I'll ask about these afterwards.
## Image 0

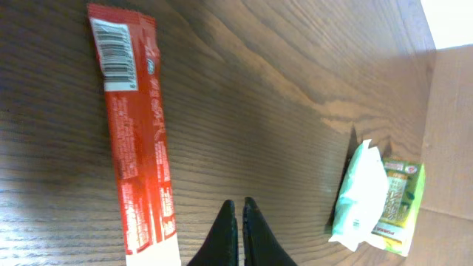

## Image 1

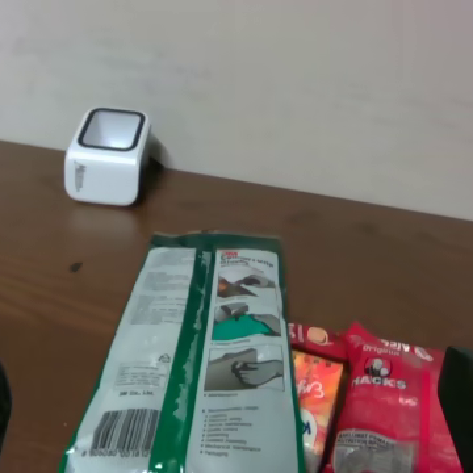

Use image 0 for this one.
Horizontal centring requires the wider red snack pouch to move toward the right.
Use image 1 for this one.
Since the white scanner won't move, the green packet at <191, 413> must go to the left in the image to meet it.
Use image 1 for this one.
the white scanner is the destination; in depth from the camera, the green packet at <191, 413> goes farther
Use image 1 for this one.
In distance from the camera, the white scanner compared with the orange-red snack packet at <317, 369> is farther.
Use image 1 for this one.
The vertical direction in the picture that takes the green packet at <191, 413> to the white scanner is up.
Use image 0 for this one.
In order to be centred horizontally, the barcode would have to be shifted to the right.
